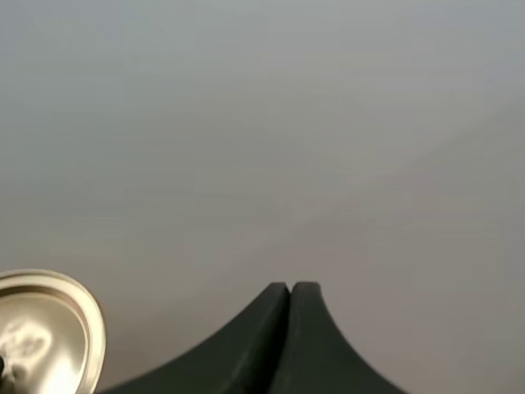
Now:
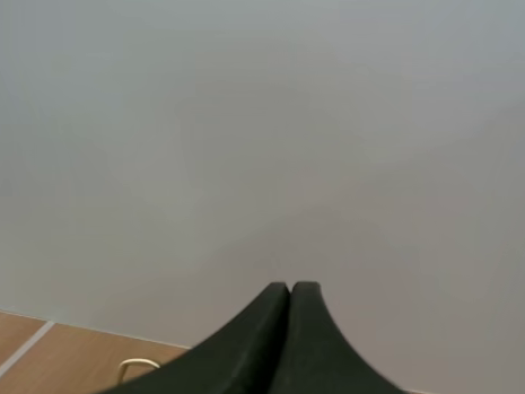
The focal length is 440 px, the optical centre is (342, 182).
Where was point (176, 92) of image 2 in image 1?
[87, 165]
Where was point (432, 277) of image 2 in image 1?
[359, 332]
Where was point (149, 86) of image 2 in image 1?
[58, 160]
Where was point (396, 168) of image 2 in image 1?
[314, 229]
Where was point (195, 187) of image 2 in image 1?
[111, 261]
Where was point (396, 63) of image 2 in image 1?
[306, 131]
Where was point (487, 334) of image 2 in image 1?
[417, 384]
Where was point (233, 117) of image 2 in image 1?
[148, 188]
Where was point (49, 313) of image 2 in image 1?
out of view
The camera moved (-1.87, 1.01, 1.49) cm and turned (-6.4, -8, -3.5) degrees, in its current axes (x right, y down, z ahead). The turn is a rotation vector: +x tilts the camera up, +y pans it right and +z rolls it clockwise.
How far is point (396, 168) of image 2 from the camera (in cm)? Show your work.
Match in image 1: (314, 229)
Lens distortion: small
Corrected for the turn = (314, 229) rotated by (6.4, 8, 3.5) degrees = (374, 180)
Disparity in x = 374 - 396 = -22 px
Pixels from centre = 374 - 342 = 32 px
Depth = (focal length * move right - pixels from centre * move ahead) / disparity = (440 * (-1.87) - 32 * 1.49) / (-22) = (-822.8 - 47.68) / (-22) = -870.48 / (-22) = 39.6 cm
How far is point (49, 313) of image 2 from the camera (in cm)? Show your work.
Match in image 1: out of view, so can't triangulate
Depth ~ 58.3 cm
